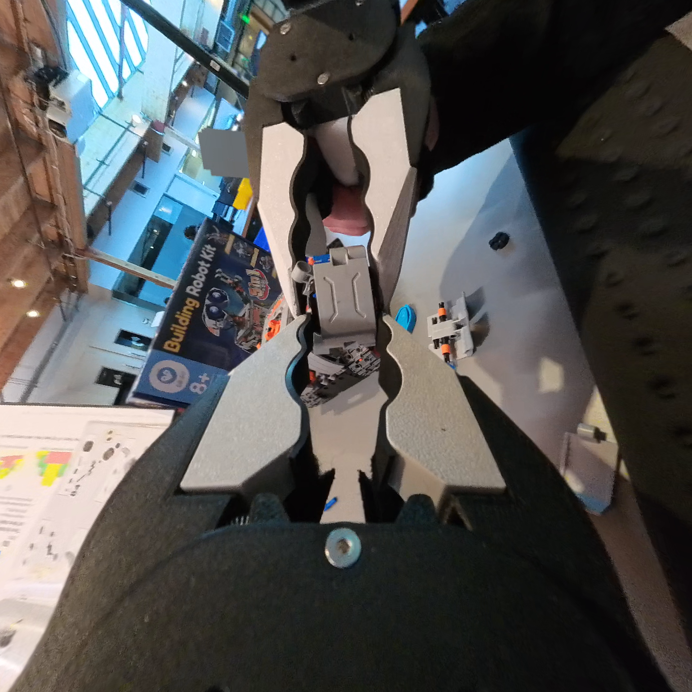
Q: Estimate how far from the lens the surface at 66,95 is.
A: About 3.171 metres
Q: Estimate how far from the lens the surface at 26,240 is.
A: About 4.568 metres
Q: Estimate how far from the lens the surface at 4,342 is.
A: About 4.834 metres
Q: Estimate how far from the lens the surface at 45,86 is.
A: About 3.177 metres
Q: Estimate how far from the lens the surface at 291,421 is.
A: About 0.077 metres
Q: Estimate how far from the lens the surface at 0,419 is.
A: About 0.406 metres
